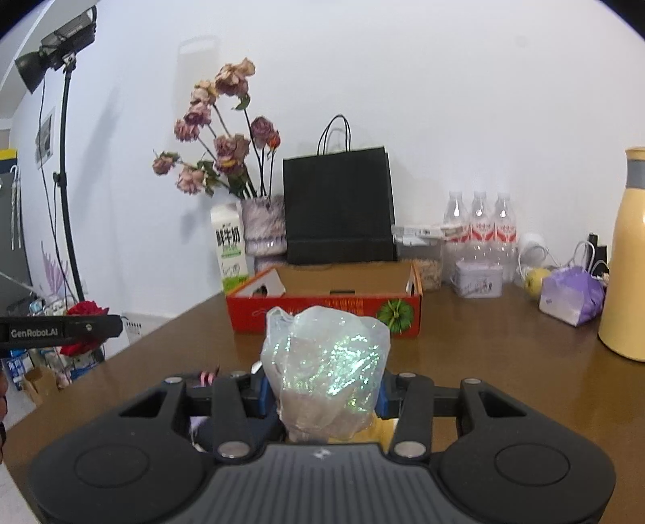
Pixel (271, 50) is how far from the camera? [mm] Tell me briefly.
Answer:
Roughly 663 millimeters from the viewpoint.
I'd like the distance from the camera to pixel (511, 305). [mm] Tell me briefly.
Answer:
Depth: 519 millimeters.
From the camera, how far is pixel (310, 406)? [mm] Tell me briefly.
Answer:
I'd say 101 millimeters.
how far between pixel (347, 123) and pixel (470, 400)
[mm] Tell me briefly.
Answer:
I get 763 millimeters.
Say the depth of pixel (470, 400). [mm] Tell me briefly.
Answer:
Around 74 millimeters.
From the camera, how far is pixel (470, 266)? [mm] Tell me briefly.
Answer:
588 millimeters from the camera.
